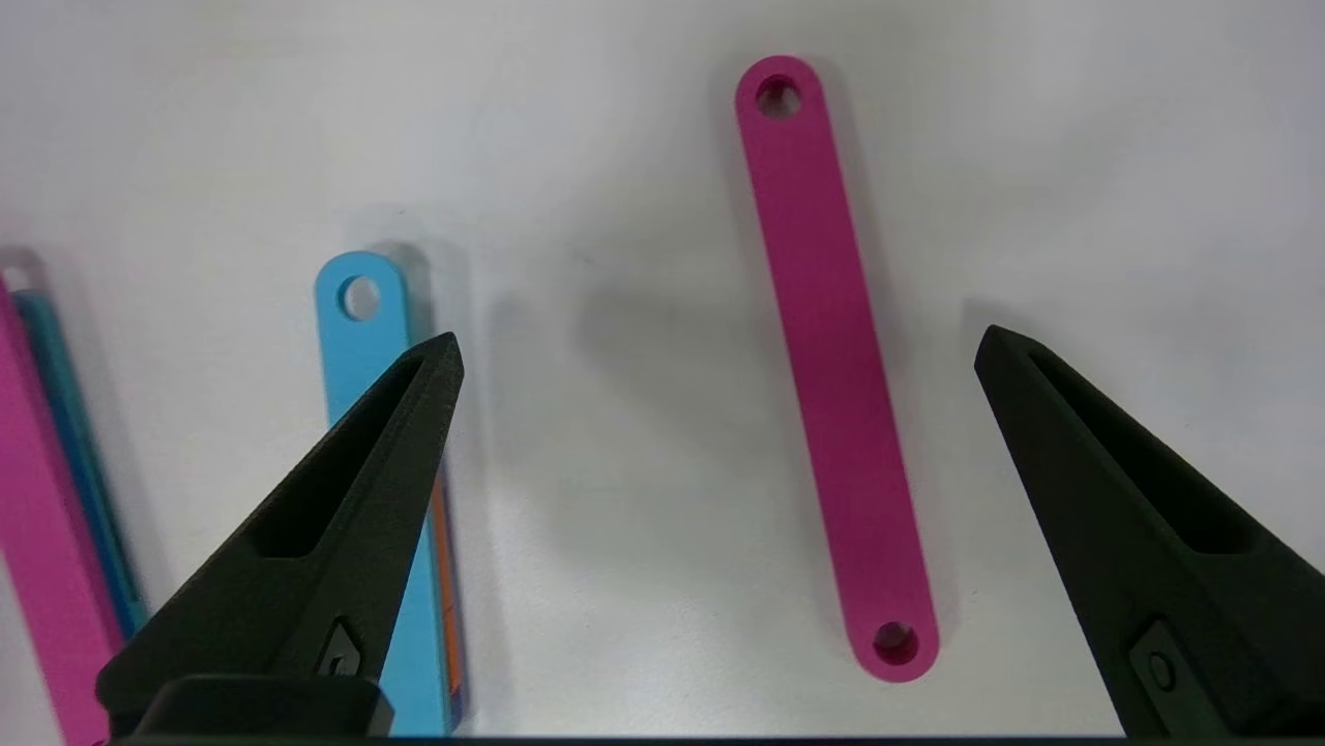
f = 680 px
I want to know how far the lone pink strip seen at [833, 374] is from the camera. -> About 5 inches
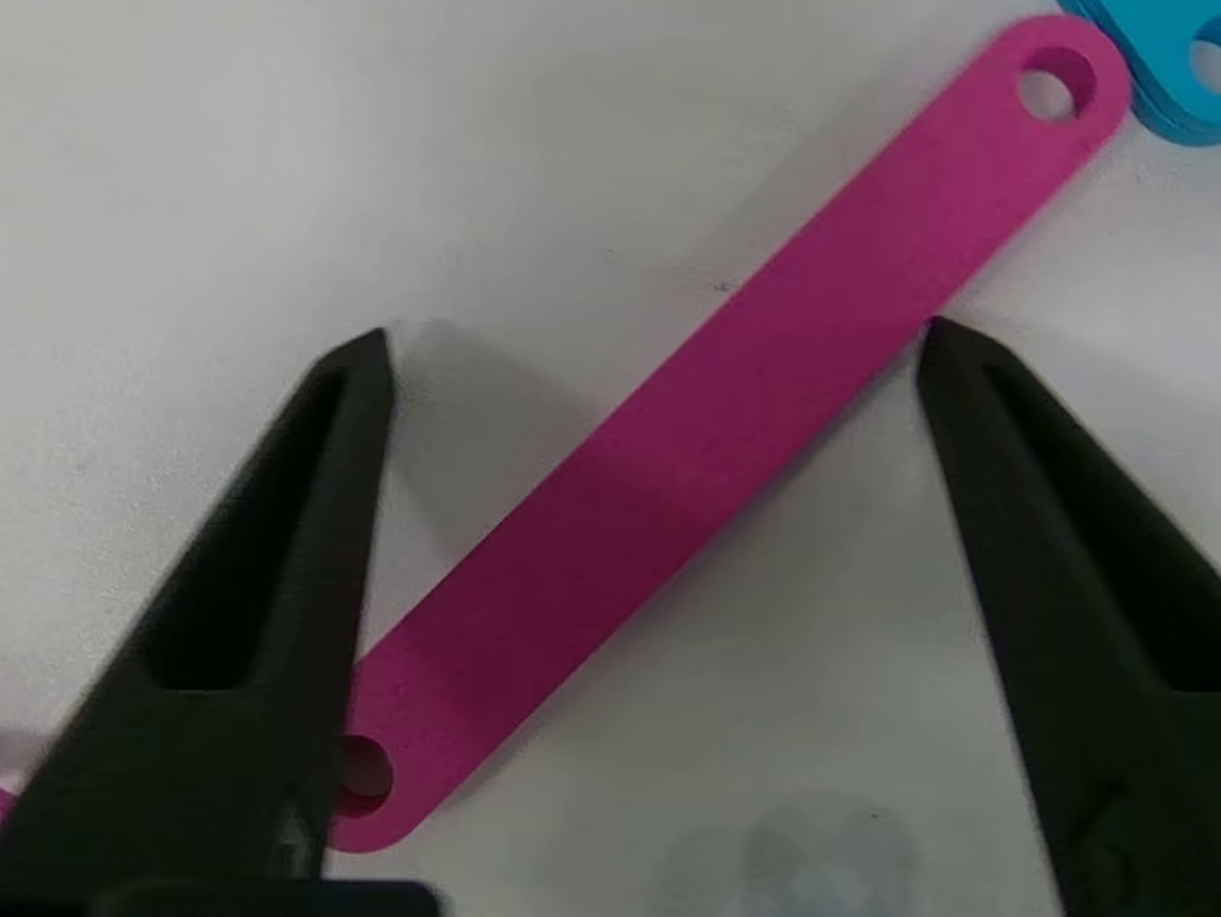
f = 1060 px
I want to know how far the loose pink strip seen at [731, 423] is from the camera. -> About 5 inches
